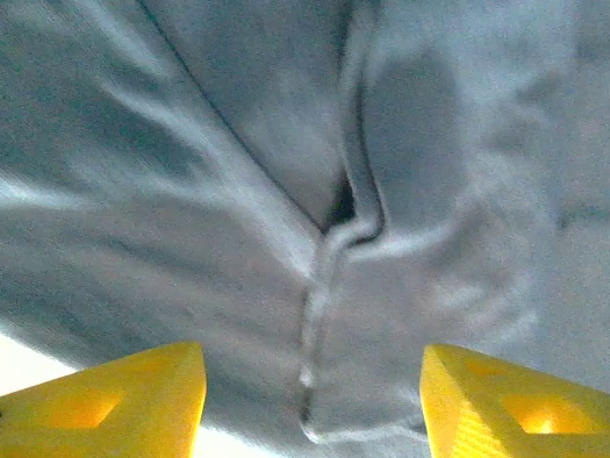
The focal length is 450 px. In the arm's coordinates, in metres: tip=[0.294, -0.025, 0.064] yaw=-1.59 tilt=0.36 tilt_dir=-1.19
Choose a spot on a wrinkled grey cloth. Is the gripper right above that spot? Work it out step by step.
Wrinkled grey cloth: at (314, 150)
Going straight down, the gripper lands at: (256, 253)
Gap right in the picture ≈ 0.019 m
Gap up in the picture ≈ 0.031 m
Picture right, in the arm's axes = (cos(yaw), sin(yaw)) = (cos(-1.59), sin(-1.59)) = (-0.019, -1.000)
Picture up, in the arm's axes = (-sin(yaw), cos(yaw)) = (1.000, -0.019)
Move = gap right × picture right + gap up × picture up = 0.019 × (-0.019, -1.000) + 0.031 × (1.000, -0.019) = (0.031, -0.020) m
Goal = tip + move = (0.294, -0.025) + (0.031, -0.020) = (0.325, -0.045) m
Distance to move = √(0.031² + (-0.020)²) = 0.037 m
Lined up (within 0.02 m)? 0.037 ≥ 0.02, so no
